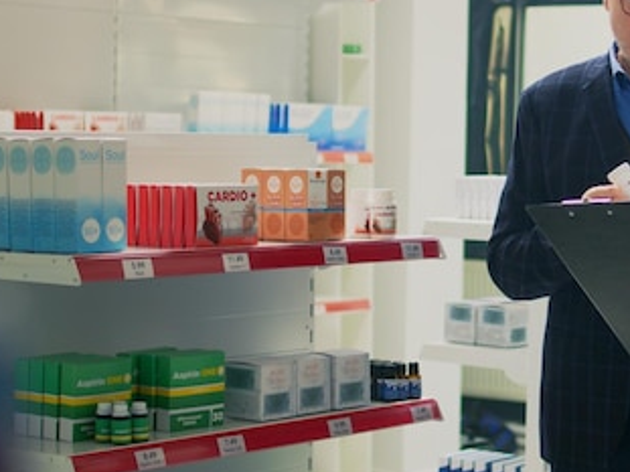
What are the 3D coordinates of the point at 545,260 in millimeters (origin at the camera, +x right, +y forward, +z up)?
(470, 3314, -50)

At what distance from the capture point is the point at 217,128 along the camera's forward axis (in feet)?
23.5

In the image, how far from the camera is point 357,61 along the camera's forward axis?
7.84 m

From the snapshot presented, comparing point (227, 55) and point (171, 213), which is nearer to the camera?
point (171, 213)

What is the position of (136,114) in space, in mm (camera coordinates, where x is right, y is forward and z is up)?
(-730, 6781, 500)

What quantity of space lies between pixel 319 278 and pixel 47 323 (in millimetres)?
3599

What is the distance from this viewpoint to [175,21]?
7470mm

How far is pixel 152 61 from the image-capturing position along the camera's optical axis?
7.39 metres

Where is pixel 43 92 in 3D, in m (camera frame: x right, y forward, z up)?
(-1.14, 6.97, 0.61)

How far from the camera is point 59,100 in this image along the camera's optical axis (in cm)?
703

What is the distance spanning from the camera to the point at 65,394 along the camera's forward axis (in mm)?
3741

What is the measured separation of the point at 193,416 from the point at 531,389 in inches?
85.9

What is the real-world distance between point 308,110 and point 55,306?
3291 millimetres

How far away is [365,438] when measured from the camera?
25.6ft

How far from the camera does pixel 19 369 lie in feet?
12.8

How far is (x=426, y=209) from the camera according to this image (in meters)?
8.20

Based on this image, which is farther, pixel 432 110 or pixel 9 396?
pixel 432 110

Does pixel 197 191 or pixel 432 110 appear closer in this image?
pixel 197 191

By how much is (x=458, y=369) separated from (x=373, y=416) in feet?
13.8

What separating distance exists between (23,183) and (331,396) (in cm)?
105

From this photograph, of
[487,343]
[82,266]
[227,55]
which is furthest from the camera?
[227,55]

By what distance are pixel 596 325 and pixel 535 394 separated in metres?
2.57

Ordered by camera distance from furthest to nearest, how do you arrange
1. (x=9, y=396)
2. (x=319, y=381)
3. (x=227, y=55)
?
1. (x=227, y=55)
2. (x=319, y=381)
3. (x=9, y=396)
